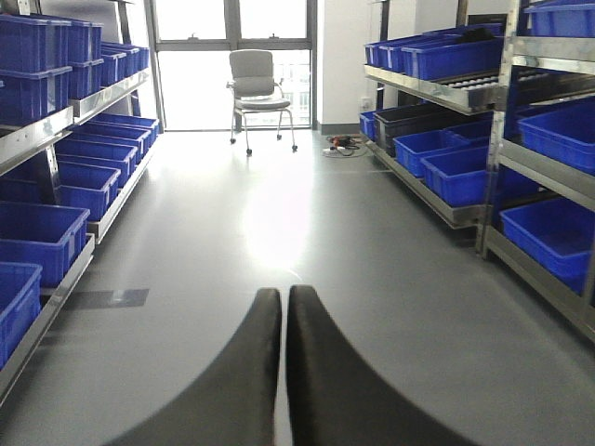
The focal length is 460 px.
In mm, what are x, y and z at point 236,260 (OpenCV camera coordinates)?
(-241, 276, 2169)

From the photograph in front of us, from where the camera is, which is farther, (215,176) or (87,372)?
(215,176)

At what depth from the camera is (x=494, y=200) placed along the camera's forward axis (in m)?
2.065

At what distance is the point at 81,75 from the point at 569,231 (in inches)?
81.64

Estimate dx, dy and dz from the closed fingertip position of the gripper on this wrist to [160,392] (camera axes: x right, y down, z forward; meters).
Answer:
(-0.382, 0.542, 1.267)

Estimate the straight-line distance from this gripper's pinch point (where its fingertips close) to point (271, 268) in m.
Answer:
1.982

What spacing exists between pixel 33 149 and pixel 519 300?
5.920 feet

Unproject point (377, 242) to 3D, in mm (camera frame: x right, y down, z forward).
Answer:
(451, 203, 2292)

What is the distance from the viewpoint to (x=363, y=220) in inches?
100.91

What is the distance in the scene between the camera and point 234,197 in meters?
3.000

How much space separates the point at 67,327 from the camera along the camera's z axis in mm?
1718

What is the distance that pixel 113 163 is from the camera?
8.110 ft

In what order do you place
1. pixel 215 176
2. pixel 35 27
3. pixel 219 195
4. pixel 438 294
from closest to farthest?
1. pixel 35 27
2. pixel 438 294
3. pixel 219 195
4. pixel 215 176

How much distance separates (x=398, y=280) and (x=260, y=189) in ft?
4.654

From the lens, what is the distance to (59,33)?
158.0 cm

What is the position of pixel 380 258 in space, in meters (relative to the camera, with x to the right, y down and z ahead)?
(0.435, 0.264, 2.145)

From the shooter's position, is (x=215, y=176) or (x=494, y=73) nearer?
(x=494, y=73)

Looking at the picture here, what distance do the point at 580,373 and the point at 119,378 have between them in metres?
1.422

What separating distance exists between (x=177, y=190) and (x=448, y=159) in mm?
1780

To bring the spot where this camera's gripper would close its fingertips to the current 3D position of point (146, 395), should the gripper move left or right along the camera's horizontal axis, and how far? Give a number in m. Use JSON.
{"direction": "left", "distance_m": 0.421}

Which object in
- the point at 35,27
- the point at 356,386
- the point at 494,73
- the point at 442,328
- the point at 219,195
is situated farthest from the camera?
the point at 219,195

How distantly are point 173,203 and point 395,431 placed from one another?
9.673ft

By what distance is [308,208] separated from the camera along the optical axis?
108.94 inches

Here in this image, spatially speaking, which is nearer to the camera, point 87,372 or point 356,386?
point 356,386

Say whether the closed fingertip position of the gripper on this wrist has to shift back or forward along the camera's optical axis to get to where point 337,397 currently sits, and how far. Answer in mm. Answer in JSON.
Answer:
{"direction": "back", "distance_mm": 50}

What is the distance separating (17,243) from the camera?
4.894ft

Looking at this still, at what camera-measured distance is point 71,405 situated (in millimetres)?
1353
